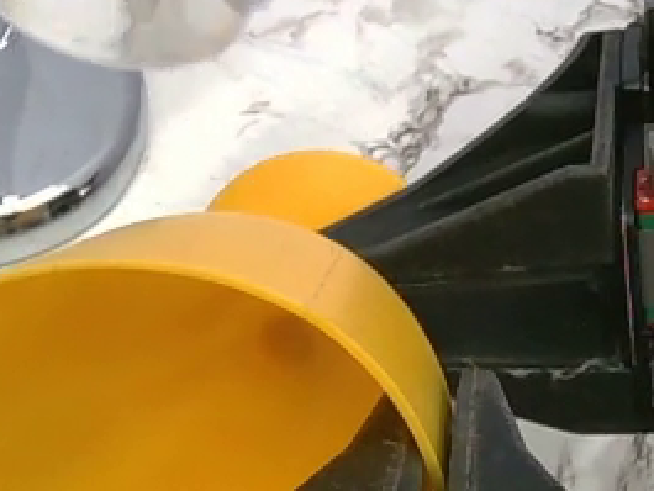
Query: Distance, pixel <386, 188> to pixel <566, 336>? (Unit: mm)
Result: 73 millimetres
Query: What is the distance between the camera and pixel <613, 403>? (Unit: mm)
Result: 217 millimetres
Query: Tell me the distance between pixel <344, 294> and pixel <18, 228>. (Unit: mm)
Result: 259 millimetres
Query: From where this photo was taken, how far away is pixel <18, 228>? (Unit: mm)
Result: 359 millimetres
